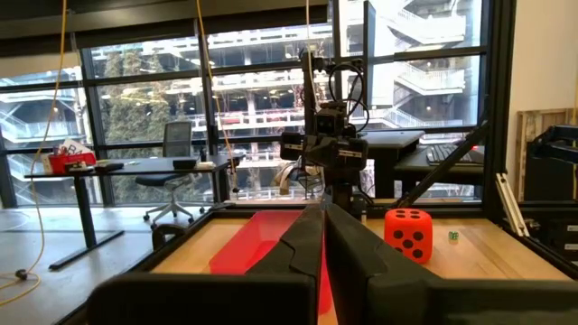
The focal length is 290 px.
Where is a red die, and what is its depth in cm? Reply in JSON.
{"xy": [408, 231], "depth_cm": 43.4}
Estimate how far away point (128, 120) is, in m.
2.885
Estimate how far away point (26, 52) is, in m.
2.659
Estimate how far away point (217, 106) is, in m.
2.638
